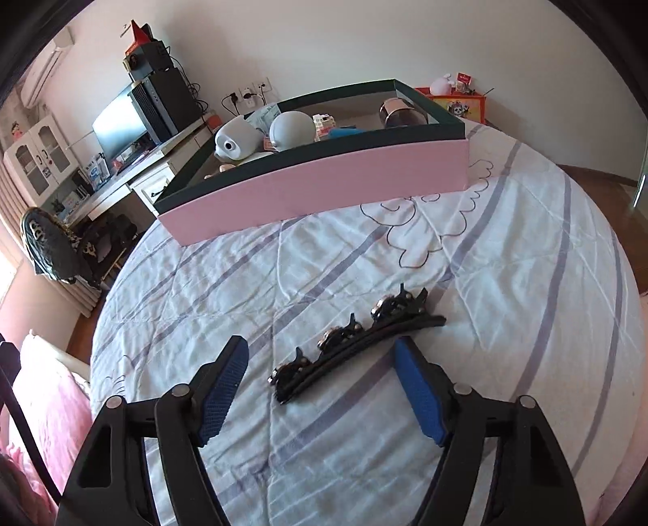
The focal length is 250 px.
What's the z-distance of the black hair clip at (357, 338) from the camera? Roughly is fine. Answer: Maybe 11 cm.
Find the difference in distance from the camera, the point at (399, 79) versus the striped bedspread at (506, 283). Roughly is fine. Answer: The point at (399, 79) is farther by 82 cm.
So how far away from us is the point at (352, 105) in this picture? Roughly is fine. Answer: It's 31 cm away.
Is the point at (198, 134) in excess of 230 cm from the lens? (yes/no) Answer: No
